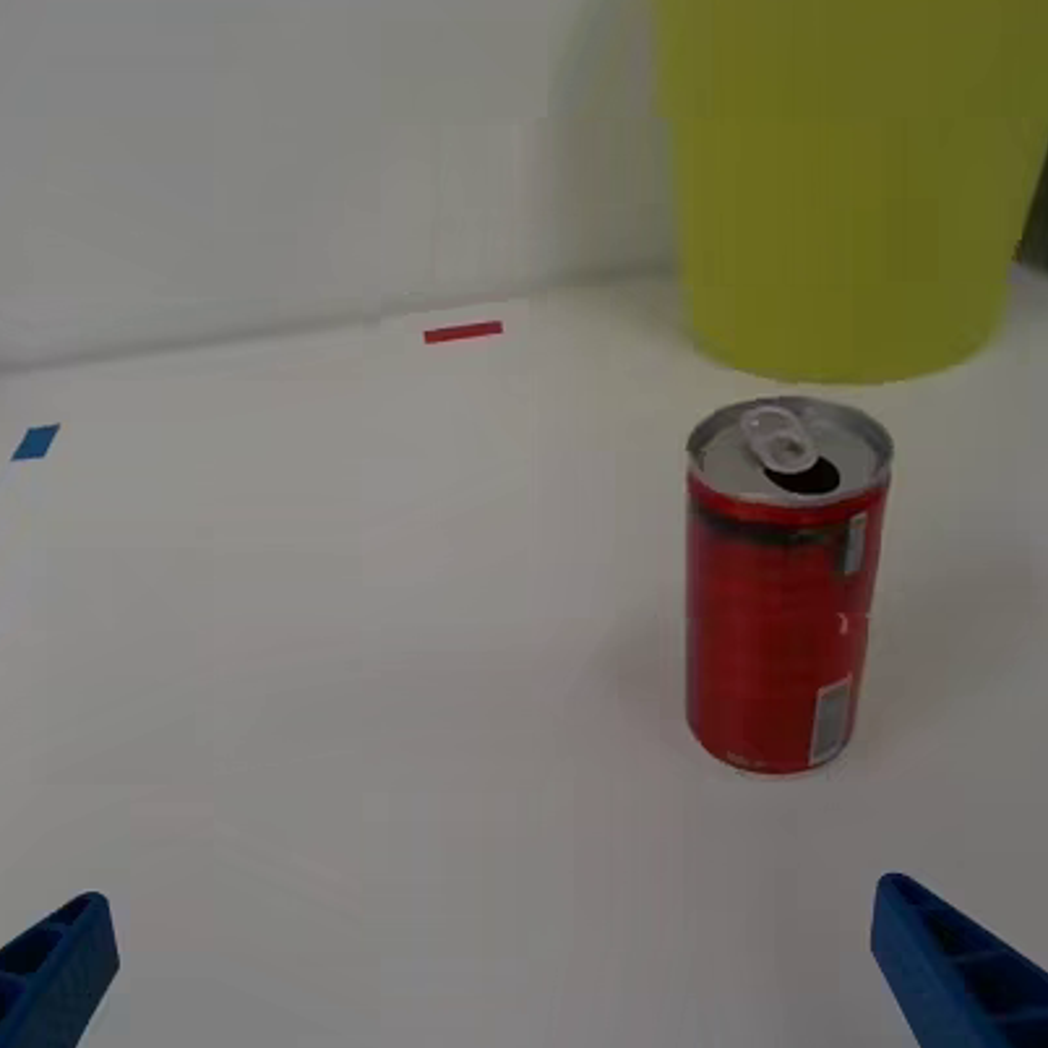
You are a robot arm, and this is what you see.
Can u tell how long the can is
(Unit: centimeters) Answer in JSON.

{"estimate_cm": 11.1}

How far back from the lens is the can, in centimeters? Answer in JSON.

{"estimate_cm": 26.4}

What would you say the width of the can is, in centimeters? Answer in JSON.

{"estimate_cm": 5.0}

